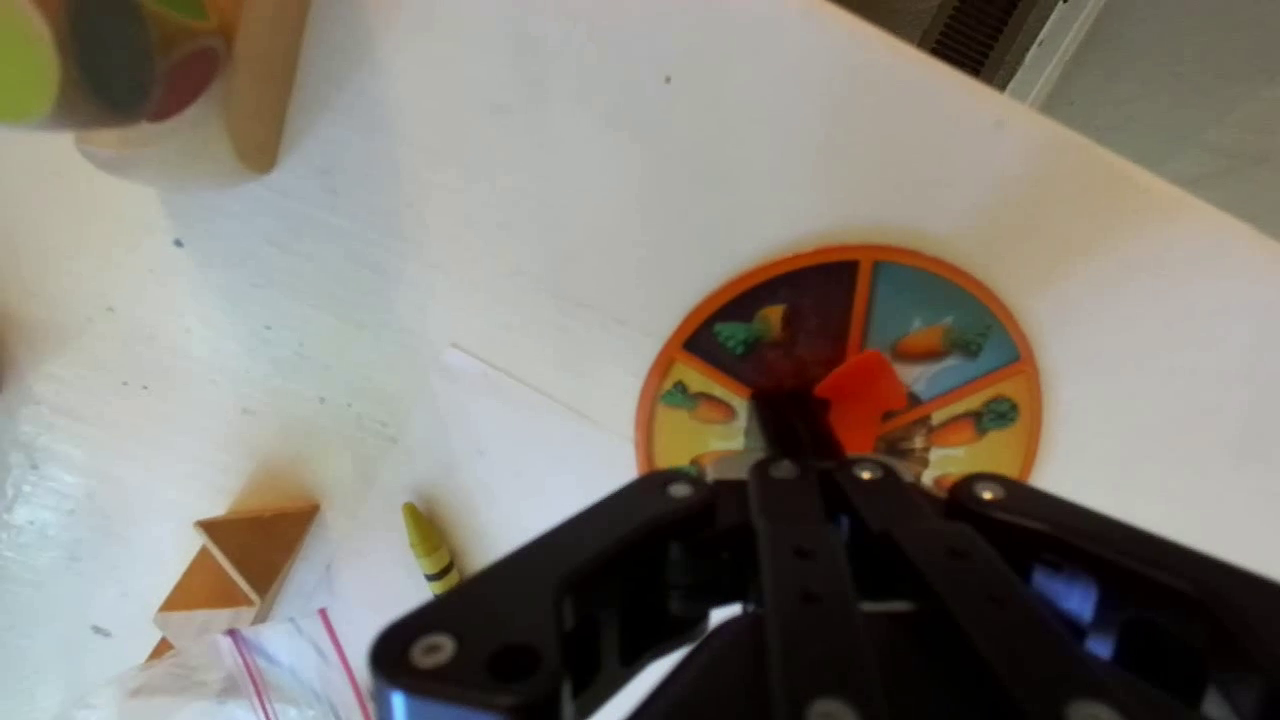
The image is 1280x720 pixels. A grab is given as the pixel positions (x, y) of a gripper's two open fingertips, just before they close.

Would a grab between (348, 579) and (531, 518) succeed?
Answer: Yes

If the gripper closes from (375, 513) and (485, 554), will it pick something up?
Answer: No

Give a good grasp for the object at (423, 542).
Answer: [[378, 546], [485, 521]]

